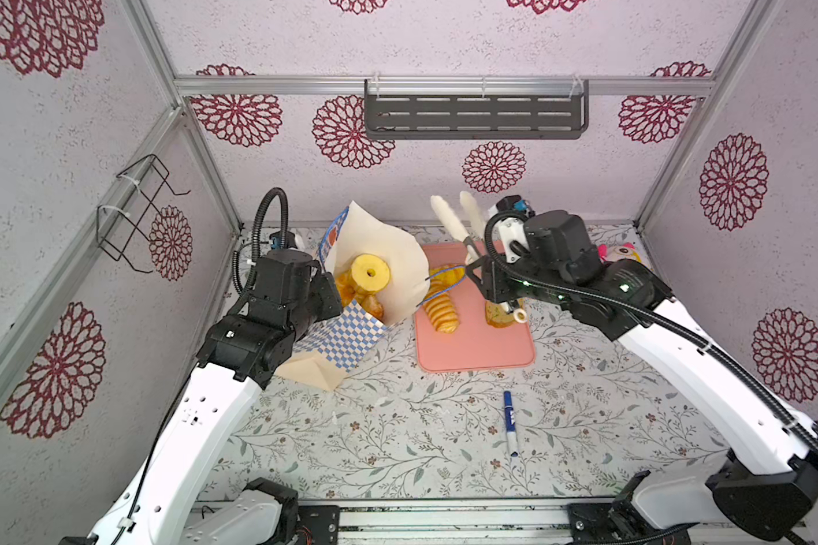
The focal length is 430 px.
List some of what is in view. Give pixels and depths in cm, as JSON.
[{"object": "black wire rack", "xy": [139, 187], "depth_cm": 80.1}]
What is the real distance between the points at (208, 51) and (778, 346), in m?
1.282
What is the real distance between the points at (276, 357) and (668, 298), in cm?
44.1
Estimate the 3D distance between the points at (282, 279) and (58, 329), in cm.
43.9
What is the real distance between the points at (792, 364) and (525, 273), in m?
0.606
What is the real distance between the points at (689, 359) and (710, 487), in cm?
17.4
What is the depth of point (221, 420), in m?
0.443
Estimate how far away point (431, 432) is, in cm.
86.4
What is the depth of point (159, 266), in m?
0.927
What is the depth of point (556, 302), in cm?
54.0
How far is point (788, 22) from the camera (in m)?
0.799
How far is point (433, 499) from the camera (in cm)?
78.9
